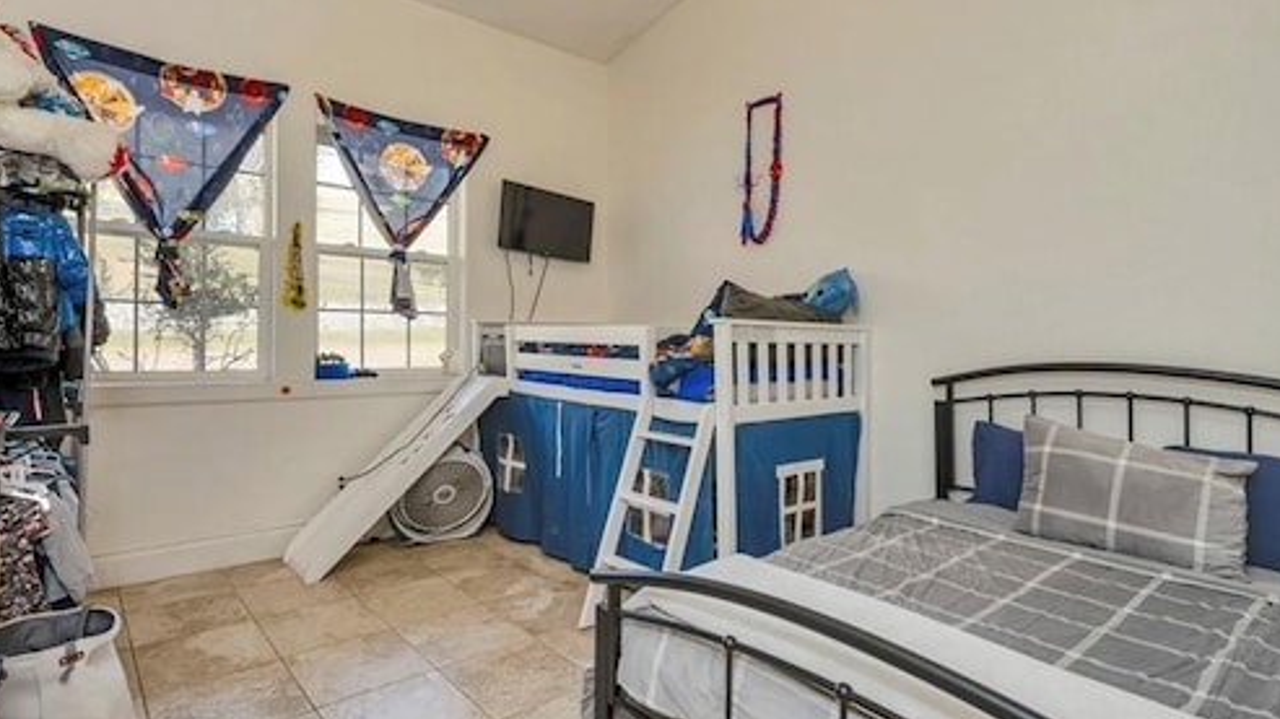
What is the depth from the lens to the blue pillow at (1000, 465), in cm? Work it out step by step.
Edge pixels: (996, 423), (996, 506)
Physical span across the line of sight ≈ 29.8 cm
Span in the image = 506 − 423 = 83 px
Focal length ≈ 650 px
Distance from the camera = focal length × physical span / span in the image = 650 × 29.8 / 83 = 233.4 cm
